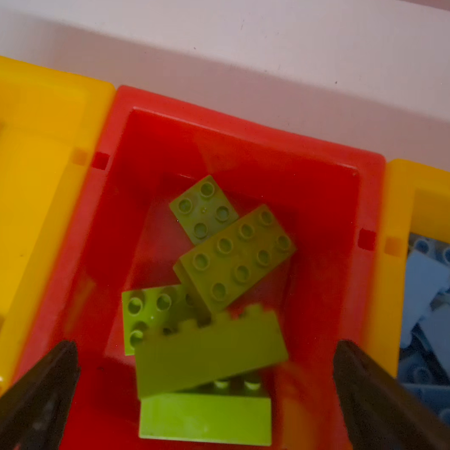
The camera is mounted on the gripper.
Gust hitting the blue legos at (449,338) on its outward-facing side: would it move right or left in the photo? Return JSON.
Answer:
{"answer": "left"}
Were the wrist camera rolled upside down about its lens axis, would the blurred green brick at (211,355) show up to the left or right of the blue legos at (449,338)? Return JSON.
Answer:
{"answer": "right"}
